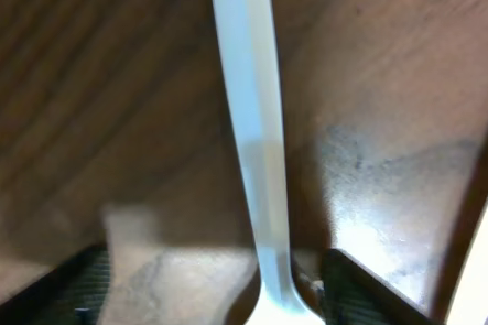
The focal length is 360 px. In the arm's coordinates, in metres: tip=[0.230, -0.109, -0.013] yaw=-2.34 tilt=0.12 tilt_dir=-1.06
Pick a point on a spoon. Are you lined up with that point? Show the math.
Spoon: pixel (283, 322)
Spot straight below the gripper: (211, 268)
Offset right in the image: about 0.019 m
Offset up in the image: about -0.015 m
Image right, in the arm's axes = (cos(yaw), sin(yaw)) = (cos(-2.34), sin(-2.34)) = (-0.696, -0.718)
Image up, in the arm's axes = (-sin(yaw), cos(yaw)) = (0.718, -0.696)
Move = offset right * image right + offset up * image up = 0.019 * (-0.696, -0.718) + (-0.015) * (0.718, -0.696) = (-0.024, -0.003) m
Goal = tip + move = (0.230, -0.109) + (-0.024, -0.003) = (0.206, -0.112) m
Length of the move = sqrt((-0.024)^2 + (-0.003)^2) = 0.024 m
Lined up (within 0.02 m)? 0.024 >= 0.02, so no
